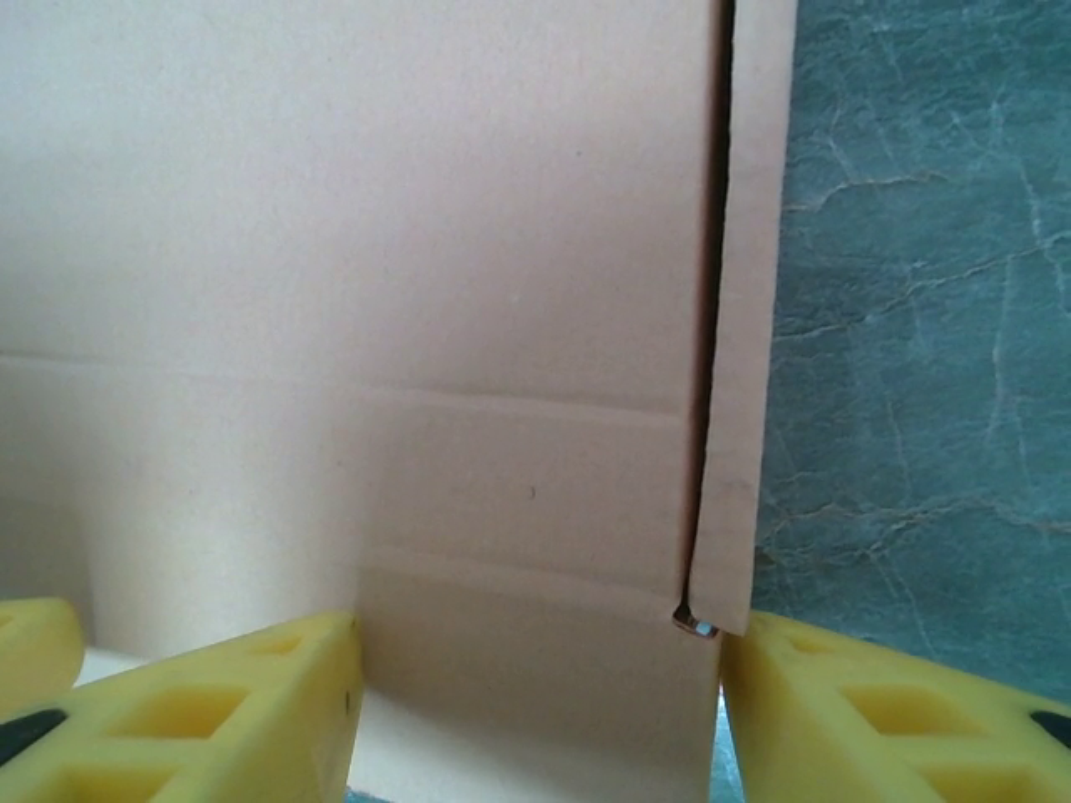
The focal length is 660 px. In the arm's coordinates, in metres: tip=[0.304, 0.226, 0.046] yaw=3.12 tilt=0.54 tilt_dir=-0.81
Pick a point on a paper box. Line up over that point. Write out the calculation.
Paper box: pixel (368, 251)
Going straight down, the gripper lands at: (544, 642)
Offset right in the image: about -0.022 m
Offset up in the image: about 0.056 m
Image right, in the arm's axes = (cos(yaw), sin(yaw)) = (cos(3.12), sin(3.12)) = (-1.000, 0.022)
Image up, in the arm's axes = (-sin(yaw), cos(yaw)) = (-0.022, -1.000)
Move = offset right * image right + offset up * image up = -0.022 * (-1.000, 0.022) + 0.056 * (-0.022, -1.000) = (0.021, -0.056) m
Target = tip + move = (0.304, 0.226) + (0.021, -0.056) = (0.325, 0.170) m
Distance to move = sqrt(0.021^2 + (-0.056)^2) = 0.060 m
Lined up already (within 0.02 m)? 0.060 >= 0.02, so no
